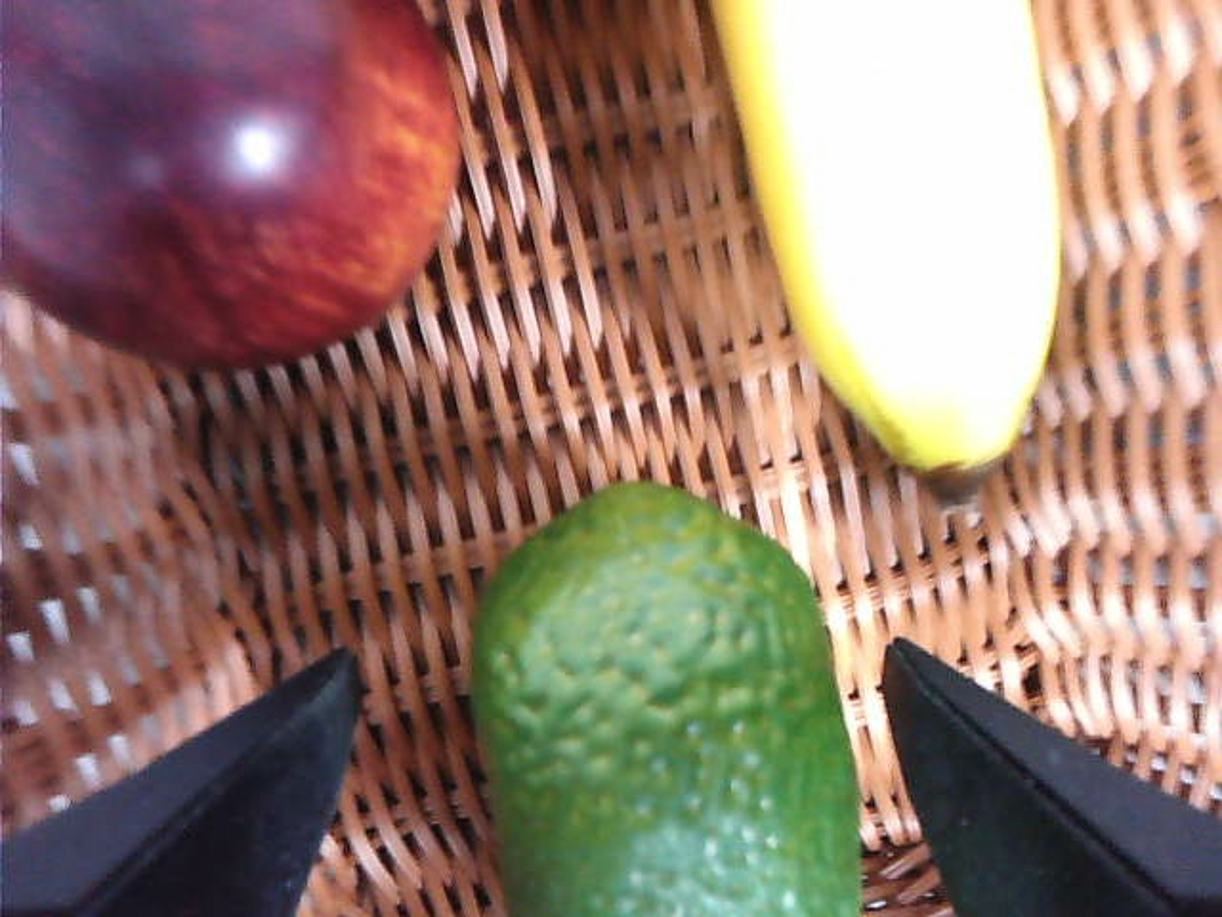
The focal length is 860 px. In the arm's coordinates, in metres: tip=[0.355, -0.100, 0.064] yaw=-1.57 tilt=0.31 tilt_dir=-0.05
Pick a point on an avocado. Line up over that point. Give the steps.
Avocado: at (659, 721)
Going straight down, the gripper lands at: (632, 668)
Gap right in the picture: about 0.003 m
Gap up in the picture: about -0.002 m
Picture right, in the arm's axes = (cos(yaw), sin(yaw)) = (cos(-1.57), sin(-1.57)) = (0.001, -1.000)
Picture up, in the arm's axes = (-sin(yaw), cos(yaw)) = (1.000, 0.001)
Move = gap right * picture right + gap up * picture up = 0.003 * (0.001, -1.000) + (-0.002) * (1.000, 0.001) = (-0.002, -0.003) m
Goal = tip + move = (0.355, -0.100) + (-0.002, -0.003) = (0.353, -0.103) m
Length of the move = sqrt((-0.002)^2 + (-0.003)^2) = 0.004 m
Already lined up (within 0.02 m)? 0.004 < 0.02, so yes
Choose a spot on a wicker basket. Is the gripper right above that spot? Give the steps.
Wicker basket: at (210, 530)
Going straight down, the gripper lands at: (632, 668)
Gap right in the picture: about -0.070 m
Gap up in the picture: about 0.017 m
Picture right, in the arm's axes = (cos(yaw), sin(yaw)) = (cos(-1.57), sin(-1.57)) = (0.001, -1.000)
Picture up, in the arm's axes = (-sin(yaw), cos(yaw)) = (1.000, 0.001)
Move = gap right * picture right + gap up * picture up = -0.070 * (0.001, -1.000) + 0.017 * (1.000, 0.001) = (0.017, 0.070) m
Goal = tip + move = (0.355, -0.100) + (0.017, 0.070) = (0.372, -0.030) m
Length of the move = sqrt(0.017^2 + 0.070^2) = 0.072 m
Lined up (within 0.02 m)? 0.072 >= 0.02, so no
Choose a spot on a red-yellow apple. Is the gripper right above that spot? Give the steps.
Red-yellow apple: at (231, 170)
Going straight down, the gripper lands at: (632, 668)
Gap right in the picture: about -0.043 m
Gap up in the picture: about 0.062 m
Picture right, in the arm's axes = (cos(yaw), sin(yaw)) = (cos(-1.57), sin(-1.57)) = (0.001, -1.000)
Picture up, in the arm's axes = (-sin(yaw), cos(yaw)) = (1.000, 0.001)
Move = gap right * picture right + gap up * picture up = -0.043 * (0.001, -1.000) + 0.062 * (1.000, 0.001) = (0.062, 0.043) m
Goal = tip + move = (0.355, -0.100) + (0.062, 0.043) = (0.417, -0.057) m
Length of the move = sqrt(0.062^2 + 0.043^2) = 0.075 m
Lined up (within 0.02 m)? 0.075 >= 0.02, so no
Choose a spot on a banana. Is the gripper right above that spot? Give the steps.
Banana: at (892, 115)
Going straight down, the gripper lands at: (632, 668)
Gap right in the picture: about 0.034 m
Gap up in the picture: about 0.074 m
Picture right, in the arm's axes = (cos(yaw), sin(yaw)) = (cos(-1.57), sin(-1.57)) = (0.001, -1.000)
Picture up, in the arm's axes = (-sin(yaw), cos(yaw)) = (1.000, 0.001)
Move = gap right * picture right + gap up * picture up = 0.034 * (0.001, -1.000) + 0.074 * (1.000, 0.001) = (0.074, -0.034) m
Goal = tip + move = (0.355, -0.100) + (0.074, -0.034) = (0.429, -0.134) m
Length of the move = sqrt(0.074^2 + (-0.034)^2) = 0.081 m
Lined up (within 0.02 m)? 0.081 >= 0.02, so no
